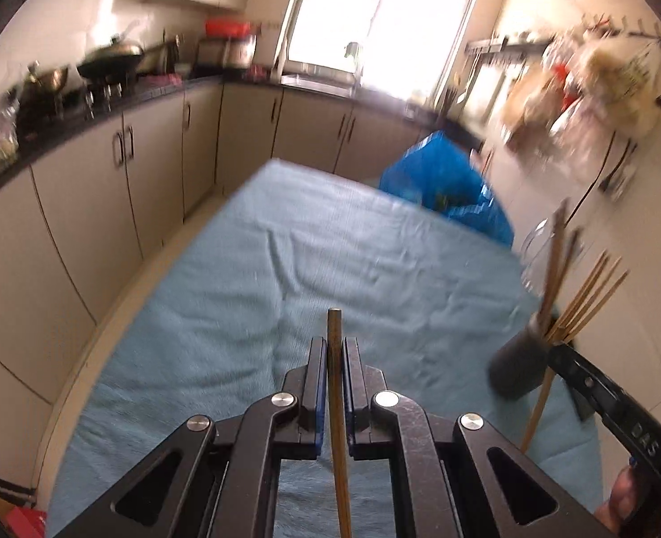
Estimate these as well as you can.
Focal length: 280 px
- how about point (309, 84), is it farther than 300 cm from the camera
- no
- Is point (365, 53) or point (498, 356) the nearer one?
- point (498, 356)
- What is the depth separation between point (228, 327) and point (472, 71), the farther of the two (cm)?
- 96.7 cm
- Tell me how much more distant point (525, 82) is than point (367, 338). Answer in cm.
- 42.7 cm
